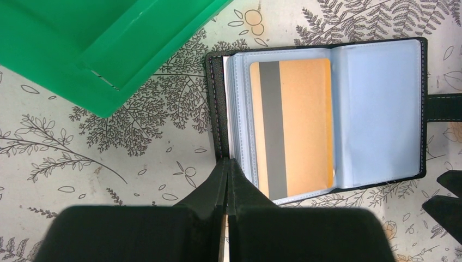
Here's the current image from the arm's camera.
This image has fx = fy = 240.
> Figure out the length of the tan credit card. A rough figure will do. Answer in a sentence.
Physically, the tan credit card is about 3 in in length.
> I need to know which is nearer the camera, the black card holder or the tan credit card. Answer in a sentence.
In the depth comparison of the black card holder and the tan credit card, the closer one is the tan credit card.
